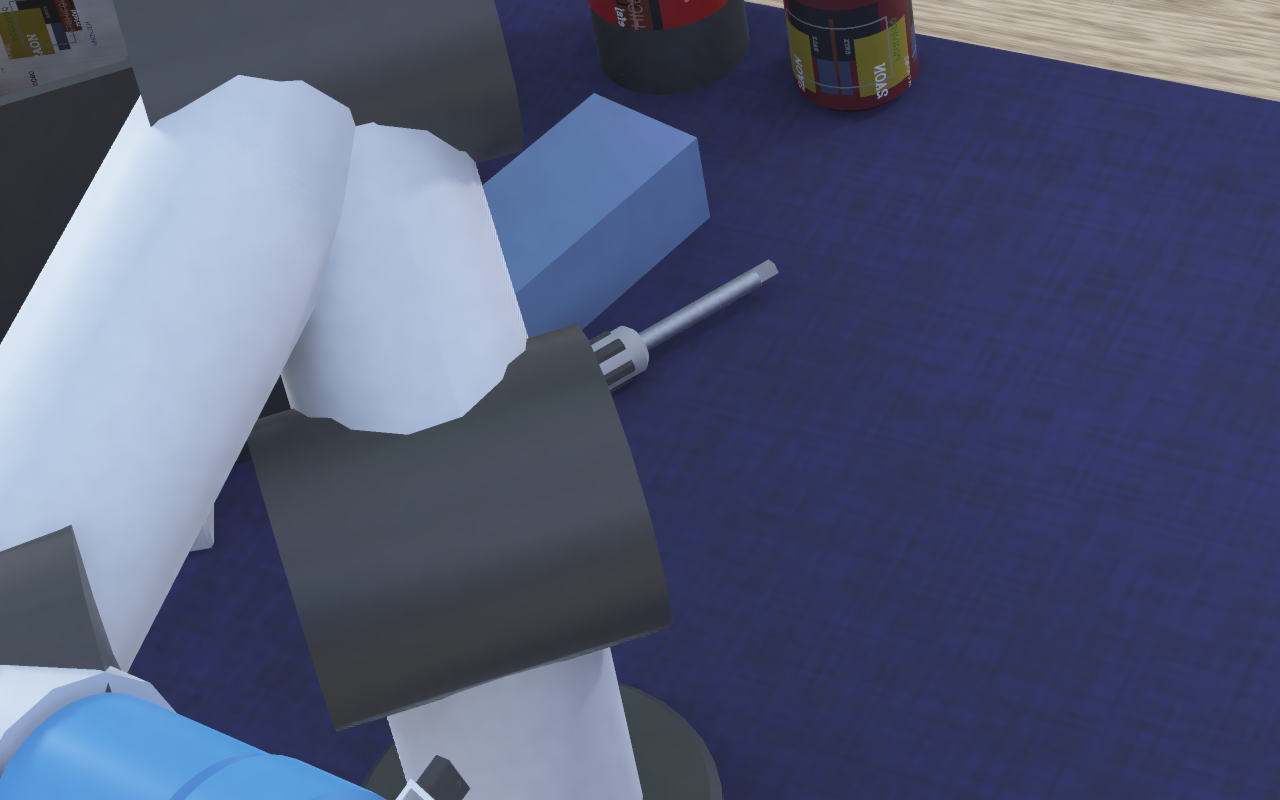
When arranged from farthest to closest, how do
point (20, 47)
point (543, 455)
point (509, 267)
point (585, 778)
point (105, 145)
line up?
1. point (20, 47)
2. point (509, 267)
3. point (105, 145)
4. point (585, 778)
5. point (543, 455)

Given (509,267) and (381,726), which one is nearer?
(381,726)

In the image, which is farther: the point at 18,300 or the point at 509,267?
the point at 509,267

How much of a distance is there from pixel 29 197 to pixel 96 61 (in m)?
0.304

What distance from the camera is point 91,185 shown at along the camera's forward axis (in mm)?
1012

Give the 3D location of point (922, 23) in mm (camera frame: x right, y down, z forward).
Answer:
(230, -306, 2543)

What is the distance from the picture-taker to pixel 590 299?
1.412 meters

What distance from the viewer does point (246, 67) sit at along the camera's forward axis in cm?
101.1

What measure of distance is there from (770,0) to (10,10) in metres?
1.152

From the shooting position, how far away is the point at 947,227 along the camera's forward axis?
4.697 ft

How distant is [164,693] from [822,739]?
0.276m

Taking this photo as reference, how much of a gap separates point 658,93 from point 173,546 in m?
0.611

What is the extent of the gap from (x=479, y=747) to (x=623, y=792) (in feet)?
0.257

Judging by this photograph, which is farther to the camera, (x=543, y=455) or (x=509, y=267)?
(x=509, y=267)

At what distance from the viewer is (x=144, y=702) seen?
0.900m

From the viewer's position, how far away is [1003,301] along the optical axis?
139.0cm

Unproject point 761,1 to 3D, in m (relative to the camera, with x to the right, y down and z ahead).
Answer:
(0.101, -0.331, 2.595)

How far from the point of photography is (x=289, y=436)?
1032 mm

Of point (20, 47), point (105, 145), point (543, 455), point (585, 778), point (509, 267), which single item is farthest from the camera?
point (20, 47)

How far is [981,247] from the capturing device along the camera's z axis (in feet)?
4.654

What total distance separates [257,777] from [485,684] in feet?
0.731

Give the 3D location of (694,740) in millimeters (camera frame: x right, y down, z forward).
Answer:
(21, 129, 1187)

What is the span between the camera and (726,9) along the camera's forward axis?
151.4 cm
